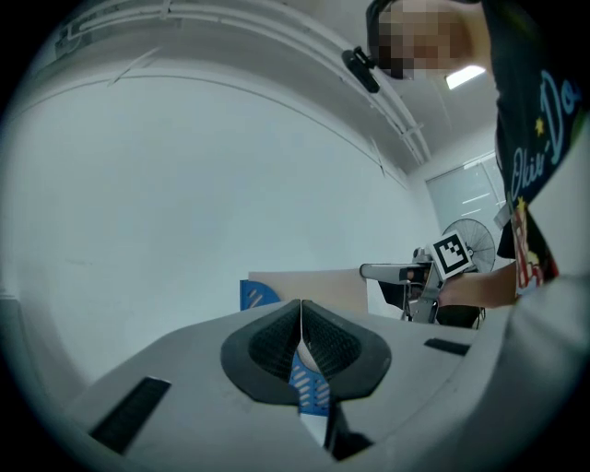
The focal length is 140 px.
[request] For the spot at x=396, y=239 and the spot at x=342, y=248, whose distance to the camera is larger? Reply in plain English.
[reply] The spot at x=396, y=239, by depth.
[request] For the spot at x=354, y=112 and the spot at x=181, y=203, whose distance to the camera is larger? Reply in plain English.
[reply] The spot at x=354, y=112, by depth.
[request] For the spot at x=387, y=174 and the spot at x=284, y=139, whose distance to the camera is larger? Reply in plain English.
[reply] The spot at x=387, y=174, by depth.
[request] Along the viewing direction, how far away is the spot at x=367, y=225? Round it. Reply in plain English.
[reply] The depth is 35 inches.
[request] how far is the spot at x=284, y=139 from the spot at x=342, y=248 in real life
Round it. Reply in plain English.
[reply] About 26 inches.
[request] Between the spot at x=354, y=112 and the spot at x=396, y=239, what's the distance? Round it. Reply in plain English.
[reply] Roughly 72 inches in a straight line.
